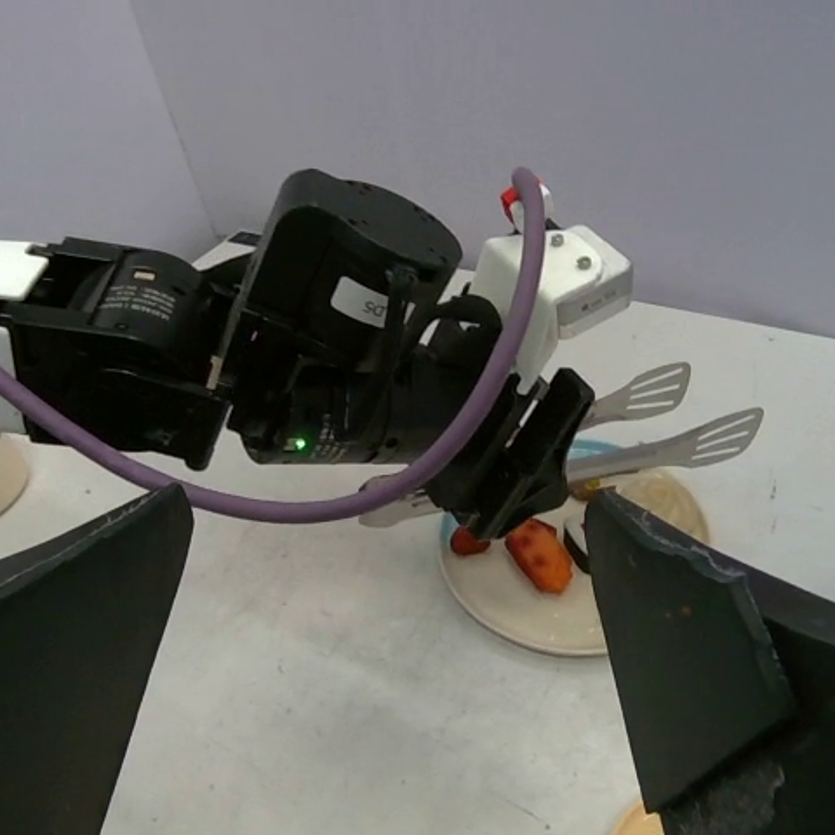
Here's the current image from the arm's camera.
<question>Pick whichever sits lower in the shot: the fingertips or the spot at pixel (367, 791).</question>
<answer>the spot at pixel (367, 791)</answer>
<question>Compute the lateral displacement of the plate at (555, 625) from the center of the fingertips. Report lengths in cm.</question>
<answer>10.5 right</answer>
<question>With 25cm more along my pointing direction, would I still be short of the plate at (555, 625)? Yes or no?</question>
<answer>no</answer>
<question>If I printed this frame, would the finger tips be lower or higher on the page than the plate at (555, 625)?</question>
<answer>higher</answer>
